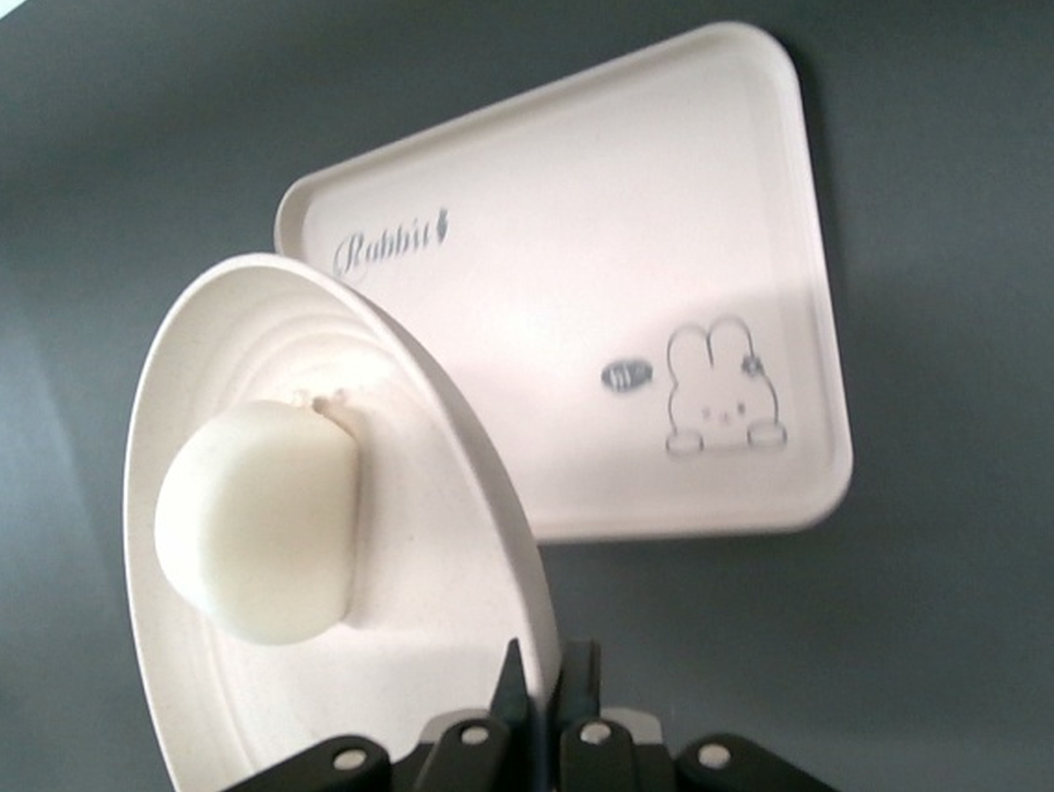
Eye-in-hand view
Of the two, the tray and the bun, the one nearest the camera is the bun.
The true width of the bun is 0.05 m.
Measured point to point, the bun at (263, 520) and the tray at (600, 309) are 0.22 m apart.
